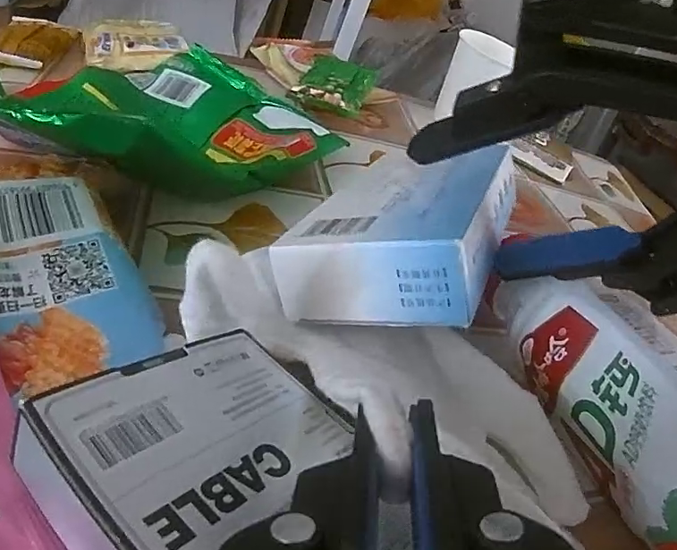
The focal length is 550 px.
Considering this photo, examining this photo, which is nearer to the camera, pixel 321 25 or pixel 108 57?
pixel 108 57

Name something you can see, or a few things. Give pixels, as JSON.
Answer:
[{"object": "white cloth glove", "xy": [385, 377]}]

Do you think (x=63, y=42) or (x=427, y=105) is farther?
(x=427, y=105)

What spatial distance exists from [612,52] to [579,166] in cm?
44.4

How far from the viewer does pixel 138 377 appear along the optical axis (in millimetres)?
133

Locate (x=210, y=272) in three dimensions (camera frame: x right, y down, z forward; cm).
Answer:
(-4.2, -0.1, 18.0)

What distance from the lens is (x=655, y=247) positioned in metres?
0.184

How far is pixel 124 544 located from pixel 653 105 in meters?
0.172

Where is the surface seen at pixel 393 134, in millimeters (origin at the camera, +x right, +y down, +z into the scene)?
(43, -111, 426)

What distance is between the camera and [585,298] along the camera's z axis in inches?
7.80

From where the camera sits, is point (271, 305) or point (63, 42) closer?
point (271, 305)

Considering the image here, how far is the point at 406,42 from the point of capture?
1458 mm

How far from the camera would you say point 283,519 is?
0.086m

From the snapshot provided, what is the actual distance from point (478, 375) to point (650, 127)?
133.7 centimetres

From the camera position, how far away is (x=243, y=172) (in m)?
0.275

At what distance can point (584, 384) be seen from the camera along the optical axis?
0.188 m

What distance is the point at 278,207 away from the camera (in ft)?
0.958

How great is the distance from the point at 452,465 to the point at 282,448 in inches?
1.95
